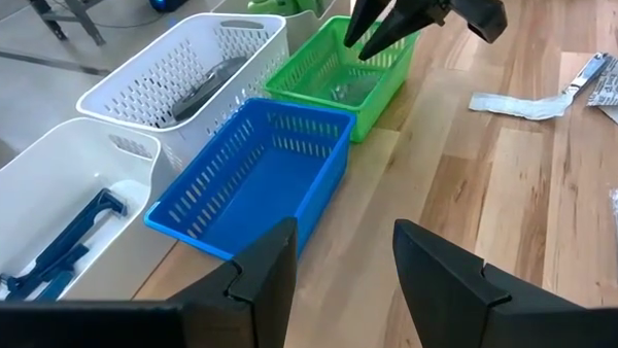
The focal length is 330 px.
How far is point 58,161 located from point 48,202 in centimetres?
4.0

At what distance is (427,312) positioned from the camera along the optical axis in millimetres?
80

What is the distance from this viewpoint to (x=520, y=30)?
0.41 m

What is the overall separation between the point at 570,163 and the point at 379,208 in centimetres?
16.4

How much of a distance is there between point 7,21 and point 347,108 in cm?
524.1

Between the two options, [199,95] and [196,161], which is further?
[199,95]

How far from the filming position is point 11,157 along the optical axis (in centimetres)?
210.6

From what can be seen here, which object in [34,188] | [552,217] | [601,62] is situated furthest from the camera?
[601,62]

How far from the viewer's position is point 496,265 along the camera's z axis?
229mm

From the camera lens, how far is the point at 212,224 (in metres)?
0.30

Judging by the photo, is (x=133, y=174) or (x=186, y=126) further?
(x=133, y=174)

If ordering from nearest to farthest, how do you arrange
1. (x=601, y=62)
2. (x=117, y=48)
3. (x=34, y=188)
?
1. (x=34, y=188)
2. (x=601, y=62)
3. (x=117, y=48)

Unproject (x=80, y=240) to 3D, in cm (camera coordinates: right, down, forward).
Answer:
(-20.9, 6.1, 30.5)

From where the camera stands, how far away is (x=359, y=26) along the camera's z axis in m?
0.32

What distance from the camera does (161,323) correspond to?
35mm

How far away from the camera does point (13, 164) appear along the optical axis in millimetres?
284

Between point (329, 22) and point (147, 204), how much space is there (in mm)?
284

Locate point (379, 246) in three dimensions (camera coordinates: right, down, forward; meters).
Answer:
(0.055, 0.056, 0.257)

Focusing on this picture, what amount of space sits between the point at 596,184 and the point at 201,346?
12.68 inches

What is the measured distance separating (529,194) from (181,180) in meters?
0.28

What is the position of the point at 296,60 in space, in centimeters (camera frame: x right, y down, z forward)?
(-1.4, -12.2, 35.9)

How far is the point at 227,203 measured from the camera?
310mm

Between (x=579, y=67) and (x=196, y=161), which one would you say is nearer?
(x=196, y=161)
